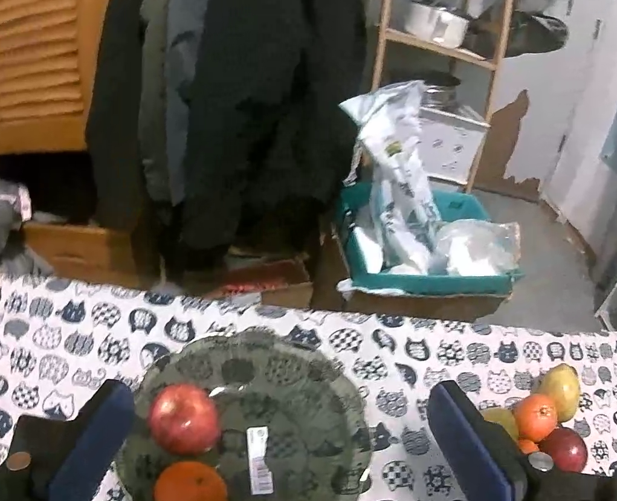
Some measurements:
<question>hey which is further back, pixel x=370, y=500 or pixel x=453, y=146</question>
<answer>pixel x=453, y=146</answer>
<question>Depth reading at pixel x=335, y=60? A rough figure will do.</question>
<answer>approx. 57 centimeters</answer>
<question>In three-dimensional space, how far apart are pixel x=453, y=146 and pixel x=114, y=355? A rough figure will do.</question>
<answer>approx. 79 centimeters</answer>
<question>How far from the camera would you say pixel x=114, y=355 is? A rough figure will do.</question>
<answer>approx. 39 centimeters</answer>
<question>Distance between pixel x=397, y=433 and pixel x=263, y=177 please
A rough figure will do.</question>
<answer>approx. 51 centimeters</answer>
